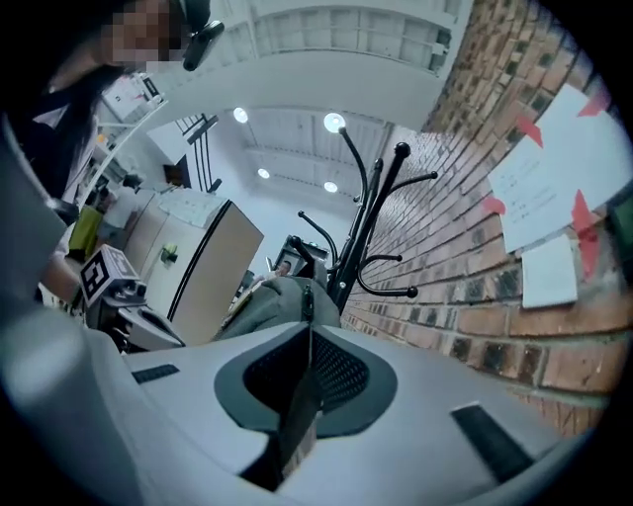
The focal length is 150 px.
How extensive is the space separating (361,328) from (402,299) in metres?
0.395

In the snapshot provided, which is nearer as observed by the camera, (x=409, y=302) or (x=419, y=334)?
(x=419, y=334)

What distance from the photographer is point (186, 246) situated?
1222mm

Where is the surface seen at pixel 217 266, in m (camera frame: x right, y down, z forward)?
(-1.090, 0.177, 1.483)

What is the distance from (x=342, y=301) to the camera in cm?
27.6

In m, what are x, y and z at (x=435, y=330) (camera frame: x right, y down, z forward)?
(0.295, 0.196, 0.278)

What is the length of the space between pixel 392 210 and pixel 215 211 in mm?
1637

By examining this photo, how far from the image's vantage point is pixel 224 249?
1508 mm

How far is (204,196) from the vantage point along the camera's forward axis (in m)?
1.390

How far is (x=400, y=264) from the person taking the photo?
643 mm

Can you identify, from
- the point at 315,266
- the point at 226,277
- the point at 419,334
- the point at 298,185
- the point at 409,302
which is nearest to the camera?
the point at 315,266

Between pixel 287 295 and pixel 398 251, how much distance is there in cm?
72.1

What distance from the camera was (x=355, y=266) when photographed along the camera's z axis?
289mm

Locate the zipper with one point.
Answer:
(308, 295)

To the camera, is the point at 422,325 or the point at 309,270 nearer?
the point at 309,270

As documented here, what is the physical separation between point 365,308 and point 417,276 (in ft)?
1.634

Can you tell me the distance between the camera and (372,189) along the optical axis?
1.165 ft

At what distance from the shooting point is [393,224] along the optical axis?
3.094 ft
